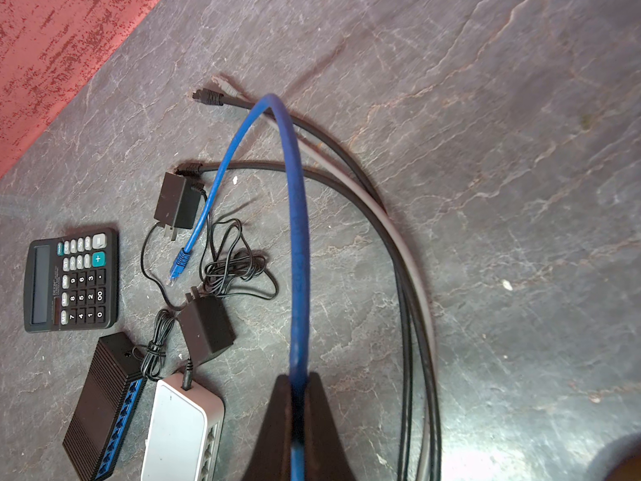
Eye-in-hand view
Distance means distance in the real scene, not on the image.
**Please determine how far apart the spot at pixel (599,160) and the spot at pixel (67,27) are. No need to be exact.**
60 centimeters

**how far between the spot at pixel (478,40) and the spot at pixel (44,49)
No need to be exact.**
56 centimeters

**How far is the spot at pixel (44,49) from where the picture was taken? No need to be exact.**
36 centimeters

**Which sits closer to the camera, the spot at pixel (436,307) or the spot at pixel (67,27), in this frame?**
the spot at pixel (436,307)

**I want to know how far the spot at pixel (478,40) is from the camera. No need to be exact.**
20 centimeters

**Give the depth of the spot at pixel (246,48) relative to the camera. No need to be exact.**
28 centimeters

